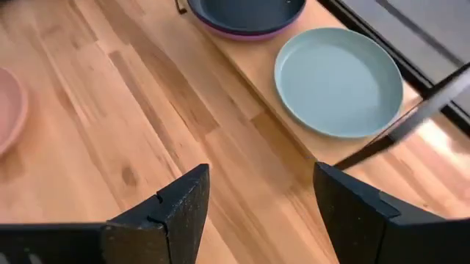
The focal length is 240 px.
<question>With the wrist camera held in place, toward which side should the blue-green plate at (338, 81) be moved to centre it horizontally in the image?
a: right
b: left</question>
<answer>b</answer>
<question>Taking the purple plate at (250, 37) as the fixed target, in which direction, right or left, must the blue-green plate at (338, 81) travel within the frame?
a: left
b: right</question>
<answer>a</answer>
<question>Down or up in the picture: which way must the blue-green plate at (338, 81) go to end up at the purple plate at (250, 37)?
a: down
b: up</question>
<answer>b</answer>
